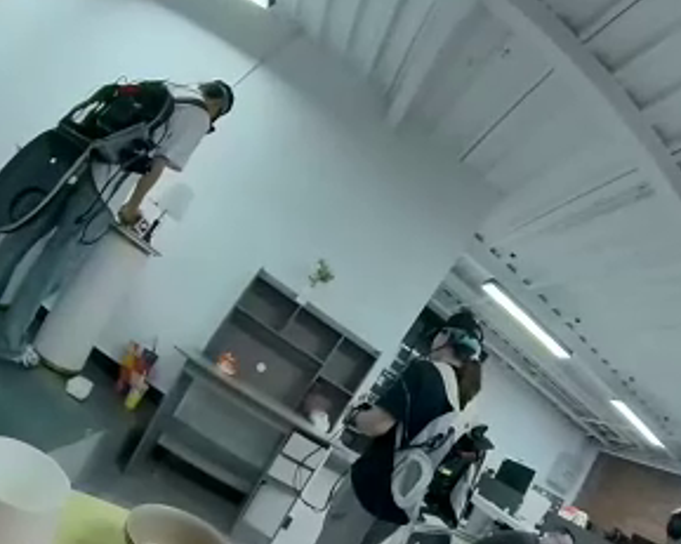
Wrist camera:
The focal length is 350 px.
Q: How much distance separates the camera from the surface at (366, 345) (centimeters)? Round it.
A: 215
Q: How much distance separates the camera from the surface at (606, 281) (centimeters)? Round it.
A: 239
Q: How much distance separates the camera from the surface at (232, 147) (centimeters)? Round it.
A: 239
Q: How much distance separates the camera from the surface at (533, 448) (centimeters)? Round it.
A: 355
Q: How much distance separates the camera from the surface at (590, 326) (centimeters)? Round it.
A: 296
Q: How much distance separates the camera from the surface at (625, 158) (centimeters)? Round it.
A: 163
